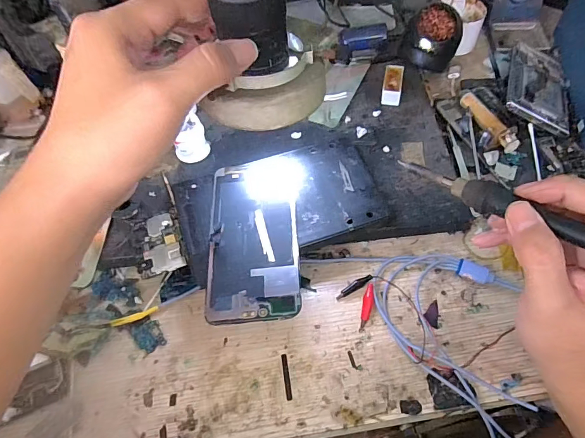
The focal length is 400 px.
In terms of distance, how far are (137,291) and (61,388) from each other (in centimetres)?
9.1

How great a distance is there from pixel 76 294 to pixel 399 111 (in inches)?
14.67

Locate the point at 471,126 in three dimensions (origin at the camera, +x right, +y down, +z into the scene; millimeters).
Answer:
(195, -101, 420)

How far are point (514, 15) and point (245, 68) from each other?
47.8 cm

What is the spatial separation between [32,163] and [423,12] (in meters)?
0.44

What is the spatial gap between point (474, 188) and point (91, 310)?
32.7 centimetres

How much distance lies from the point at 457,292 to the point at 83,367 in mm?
319

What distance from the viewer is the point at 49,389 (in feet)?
1.07

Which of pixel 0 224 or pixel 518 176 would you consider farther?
pixel 518 176

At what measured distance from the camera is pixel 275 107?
274 millimetres

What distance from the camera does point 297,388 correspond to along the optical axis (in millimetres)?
310

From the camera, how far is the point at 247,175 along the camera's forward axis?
387 mm

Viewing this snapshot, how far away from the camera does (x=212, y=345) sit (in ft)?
1.11

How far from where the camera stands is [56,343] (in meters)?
0.34

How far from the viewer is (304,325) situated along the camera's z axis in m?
0.34

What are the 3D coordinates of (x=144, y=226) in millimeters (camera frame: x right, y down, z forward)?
(-132, 8, 380)

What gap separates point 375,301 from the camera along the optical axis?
338mm

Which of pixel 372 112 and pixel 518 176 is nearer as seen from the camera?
pixel 518 176

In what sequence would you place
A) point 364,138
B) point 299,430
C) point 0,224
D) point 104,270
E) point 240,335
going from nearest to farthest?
point 0,224
point 299,430
point 240,335
point 104,270
point 364,138

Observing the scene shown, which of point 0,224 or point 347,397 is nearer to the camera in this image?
point 0,224

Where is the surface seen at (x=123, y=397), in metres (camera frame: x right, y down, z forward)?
(-0.129, 0.139, 0.321)

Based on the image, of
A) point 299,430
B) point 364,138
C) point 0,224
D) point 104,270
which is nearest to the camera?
point 0,224

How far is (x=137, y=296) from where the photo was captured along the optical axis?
1.210 ft
